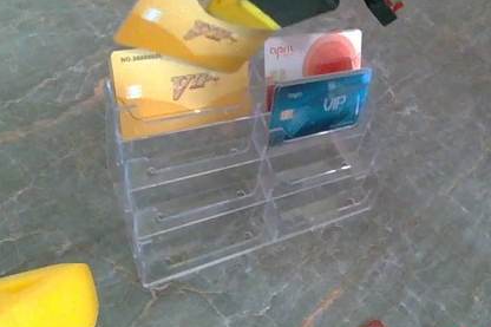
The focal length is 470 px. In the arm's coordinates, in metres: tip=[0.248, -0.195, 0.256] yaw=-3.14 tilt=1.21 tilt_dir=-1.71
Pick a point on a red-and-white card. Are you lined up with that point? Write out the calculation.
Red-and-white card: at (315, 51)
Where the gripper would land, going straight down: below the image
Offset right in the image ~ 0.045 m
Offset up in the image ~ 0.239 m
Image right, in the arm's axes = (cos(yaw), sin(yaw)) = (cos(-3.14), sin(-3.14)) = (-1.000, -0.002)
Image up, in the arm's axes = (-sin(yaw), cos(yaw)) = (0.002, -1.000)
Move = offset right * image right + offset up * image up = 0.045 * (-1.000, -0.002) + 0.239 * (0.002, -1.000) = (-0.045, -0.239) m
Goal = tip + move = (0.248, -0.195) + (-0.045, -0.239) = (0.203, -0.434) m
Length of the move = sqrt((-0.045)**2 + (-0.239)**2) = 0.243 m
Lined up (within 0.02 m)? 0.243 >= 0.02, so no
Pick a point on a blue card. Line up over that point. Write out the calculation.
Blue card: at (321, 106)
Where the gripper would land, going straight down: below the image
Offset right in the image ~ 0.061 m
Offset up in the image ~ 0.211 m
Image right, in the arm's axes = (cos(yaw), sin(yaw)) = (cos(-3.14), sin(-3.14)) = (-1.000, -0.002)
Image up, in the arm's axes = (-sin(yaw), cos(yaw)) = (0.002, -1.000)
Move = offset right * image right + offset up * image up = 0.061 * (-1.000, -0.002) + 0.211 * (0.002, -1.000) = (-0.061, -0.211) m
Goal = tip + move = (0.248, -0.195) + (-0.061, -0.211) = (0.187, -0.406) m
Length of the move = sqrt((-0.061)**2 + (-0.211)**2) = 0.220 m
Lined up already (within 0.02 m)? 0.220 >= 0.02, so no
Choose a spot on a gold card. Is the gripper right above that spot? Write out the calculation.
Gold card: at (185, 30)
Where the gripper would land, going straight down: below the image
Offset right in the image ~ -0.048 m
Offset up in the image ~ 0.178 m
Image right, in the arm's axes = (cos(yaw), sin(yaw)) = (cos(-3.14), sin(-3.14)) = (-1.000, -0.002)
Image up, in the arm's axes = (-sin(yaw), cos(yaw)) = (0.002, -1.000)
Move = offset right * image right + offset up * image up = -0.048 * (-1.000, -0.002) + 0.178 * (0.002, -1.000) = (0.048, -0.178) m
Goal = tip + move = (0.248, -0.195) + (0.048, -0.178) = (0.296, -0.373) m
Length of the move = sqrt(0.048**2 + (-0.178)**2) = 0.184 m
Lined up (within 0.02 m)? 0.184 >= 0.02, so no
